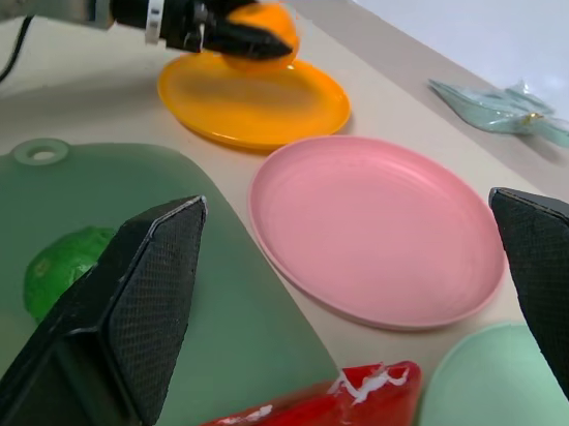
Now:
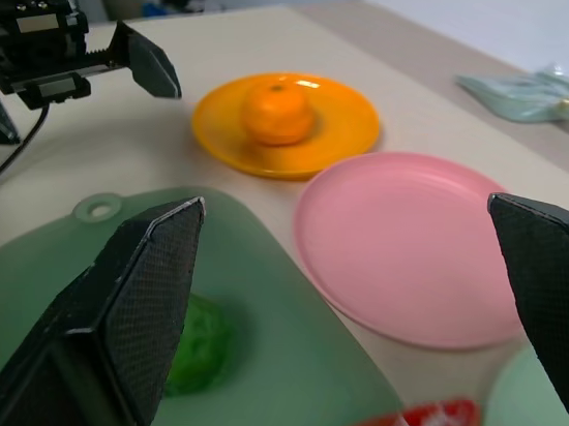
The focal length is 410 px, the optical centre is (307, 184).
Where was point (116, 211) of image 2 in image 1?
[61, 157]
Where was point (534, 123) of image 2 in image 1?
[499, 133]
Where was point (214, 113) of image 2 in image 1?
[182, 77]
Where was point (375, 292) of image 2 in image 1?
[326, 266]
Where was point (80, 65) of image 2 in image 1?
moved
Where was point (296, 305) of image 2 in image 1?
[242, 271]
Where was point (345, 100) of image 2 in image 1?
[318, 85]
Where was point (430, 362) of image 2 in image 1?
[375, 339]
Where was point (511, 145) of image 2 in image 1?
[476, 148]
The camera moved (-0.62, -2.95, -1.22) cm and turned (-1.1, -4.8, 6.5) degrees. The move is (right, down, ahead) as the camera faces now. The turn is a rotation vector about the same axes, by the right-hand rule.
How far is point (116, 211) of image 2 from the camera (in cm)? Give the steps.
In image 1: (61, 157)
Lens distortion: small
With the camera's turn undone = (61, 157) rotated by (1.1, 4.8, -6.5) degrees = (104, 175)
Parallax in y = 175 - 211 = -36 px
Pixels from centre = 175 - 184 = -9 px
Depth = (focal length · move down - pixels from centre · move ahead) / parallax = (410 · (-2.95) - (-9) · (-1.22)) / (-36) = (-1209.5 - 10.98) / (-36) = -1220.48 / (-36) = 33.9 cm
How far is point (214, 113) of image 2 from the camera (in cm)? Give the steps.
In image 1: (182, 77)
Lens distortion: small
With the camera's turn undone = (182, 77) rotated by (1.1, 4.8, -6.5) degrees = (207, 84)
Parallax in y = 84 - 113 = -29 px
Pixels from centre = 84 - 184 = -100 px
Depth = (focal length · move down - pixels from centre · move ahead) / parallax = (410 · (-2.95) - (-100) · (-1.22)) / (-29) = (-1209.5 - 122) / (-29) = -1331.5 / (-29) = 45.9 cm
